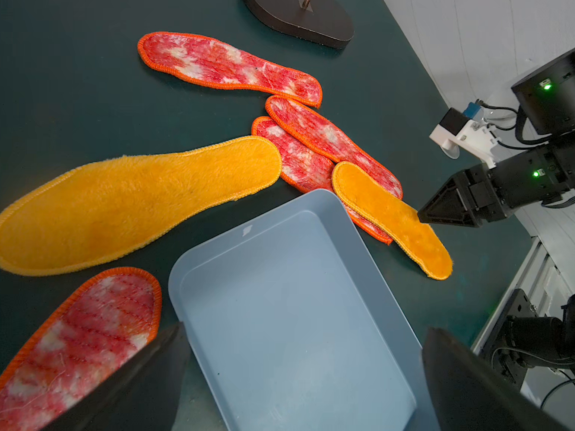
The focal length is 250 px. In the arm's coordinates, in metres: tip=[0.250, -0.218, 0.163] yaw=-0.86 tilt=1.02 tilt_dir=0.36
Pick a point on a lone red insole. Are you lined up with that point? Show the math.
Lone red insole: pixel (81, 344)
Where the gripper would land if lowered vertically: (223, 337)
Gap right in the image ≈ -0.095 m
Gap up in the image ≈ -0.003 m
Image right, in the arm's axes = (cos(yaw), sin(yaw)) = (cos(-0.86), sin(-0.86)) = (0.652, -0.758)
Image up, in the arm's axes = (-sin(yaw), cos(yaw)) = (0.758, 0.652)
Move = gap right · image right + gap up · image up = -0.095 · (0.652, -0.758) + (-0.003) · (0.758, 0.652) = (-0.064, 0.070) m
New position = tip + move = (0.250, -0.218) + (-0.064, 0.070) = (0.186, -0.148) m
Length of the move = √((-0.064)² + 0.070²) = 0.095 m
Lined up (within 0.02 m)? 0.095 ≥ 0.02, so no
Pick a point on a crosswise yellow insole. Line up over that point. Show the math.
Crosswise yellow insole: pixel (127, 205)
Where the gripper would land if lowered vertically: (223, 337)
Gap right in the image ≈ -0.093 m
Gap up in the image ≈ 0.096 m
Image right, in the arm's axes = (cos(yaw), sin(yaw)) = (cos(-0.86), sin(-0.86)) = (0.652, -0.758)
Image up, in the arm's axes = (-sin(yaw), cos(yaw)) = (0.758, 0.652)
Move = gap right · image right + gap up · image up = -0.093 · (0.652, -0.758) + 0.096 · (0.758, 0.652) = (0.012, 0.133) m
New position = tip + move = (0.250, -0.218) + (0.012, 0.133) = (0.262, -0.085) m
Length of the move = √(0.012² + 0.133²) = 0.134 m
Lined up to begin with (within 0.02 m)? 0.134 ≥ 0.02, so no
